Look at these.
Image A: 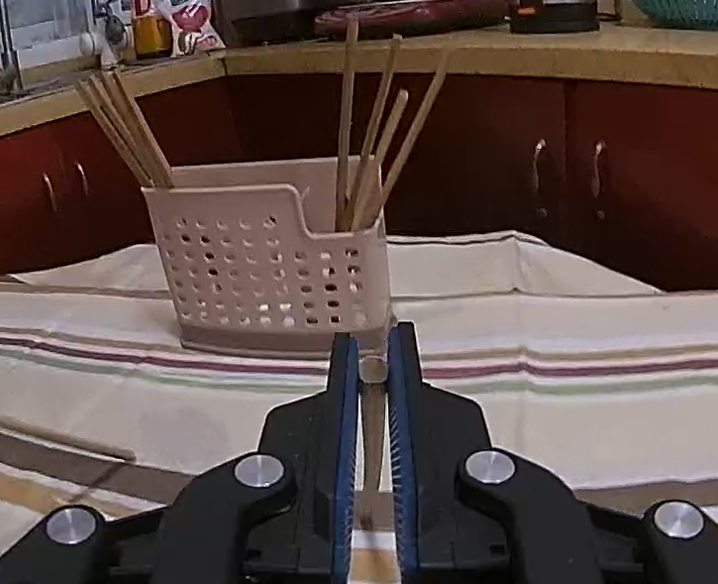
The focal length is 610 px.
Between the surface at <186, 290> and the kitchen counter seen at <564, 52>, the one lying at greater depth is the kitchen counter seen at <564, 52>.
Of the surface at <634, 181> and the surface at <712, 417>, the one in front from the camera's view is the surface at <712, 417>.
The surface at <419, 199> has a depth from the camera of 93.3 centimeters.
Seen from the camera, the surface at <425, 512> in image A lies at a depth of 7.6 centimeters.
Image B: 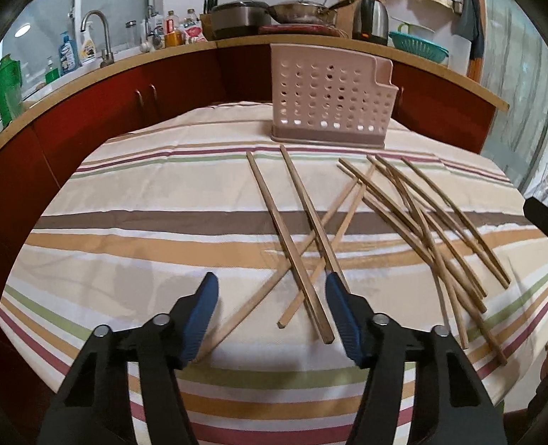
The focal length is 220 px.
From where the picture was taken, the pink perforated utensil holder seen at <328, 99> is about 25.4 centimeters away.
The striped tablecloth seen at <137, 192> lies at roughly 23.3 centimeters from the camera.
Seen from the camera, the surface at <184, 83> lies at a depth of 67.9 centimeters.
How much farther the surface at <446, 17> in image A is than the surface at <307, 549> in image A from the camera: 89.8 centimeters.
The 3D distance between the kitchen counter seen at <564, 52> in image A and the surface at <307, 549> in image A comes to 71.3 centimeters.
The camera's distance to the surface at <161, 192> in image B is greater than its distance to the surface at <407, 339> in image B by 16.7 centimeters.
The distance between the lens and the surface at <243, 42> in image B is 64.0 centimeters.
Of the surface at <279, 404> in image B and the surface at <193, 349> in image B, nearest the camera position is the surface at <193, 349> in image B.
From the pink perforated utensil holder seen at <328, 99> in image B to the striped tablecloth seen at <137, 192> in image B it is 27.5 centimeters.
